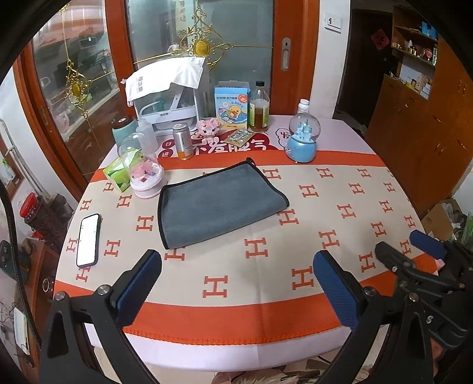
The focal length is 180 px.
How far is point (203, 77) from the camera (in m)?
0.582
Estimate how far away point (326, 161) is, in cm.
55.5
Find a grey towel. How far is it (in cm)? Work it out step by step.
Location: (220, 203)
Edges: (157, 222), (272, 184)
Apparent size = sqrt((272 - 157)**2 + (222 - 184)**2) = 121 px
Physical size ~ 29.9 cm
Distance from the camera = focal length * physical size / apparent size = 180 * 29.9 / 121 = 44.5 cm
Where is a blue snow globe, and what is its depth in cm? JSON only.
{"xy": [302, 137], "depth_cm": 49.9}
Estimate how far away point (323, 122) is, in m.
0.753
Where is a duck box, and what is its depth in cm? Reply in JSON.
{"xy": [232, 105], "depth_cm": 60.7}
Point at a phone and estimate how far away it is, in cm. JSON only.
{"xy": [88, 240], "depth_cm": 36.5}
